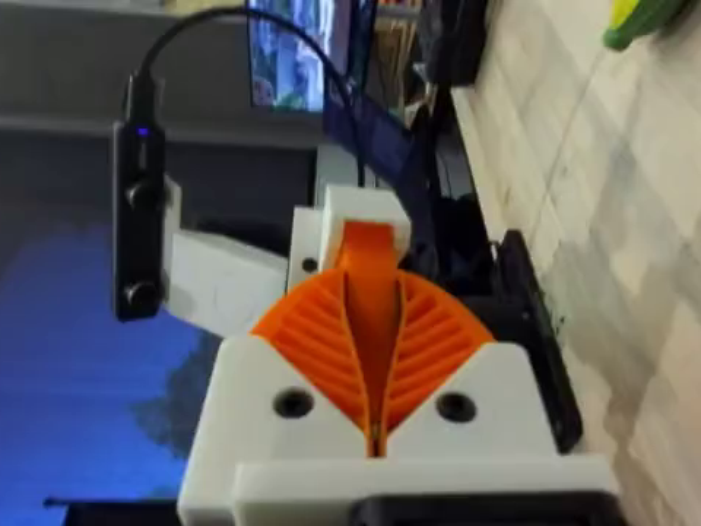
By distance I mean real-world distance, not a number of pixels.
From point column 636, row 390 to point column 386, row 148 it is 0.698 meters.
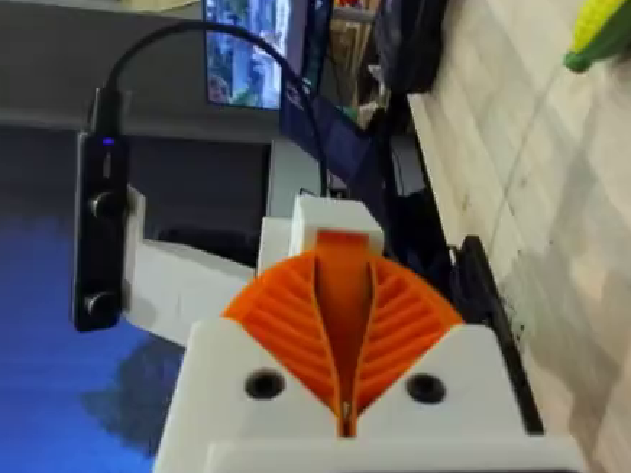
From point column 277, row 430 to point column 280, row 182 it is 2.429 meters.
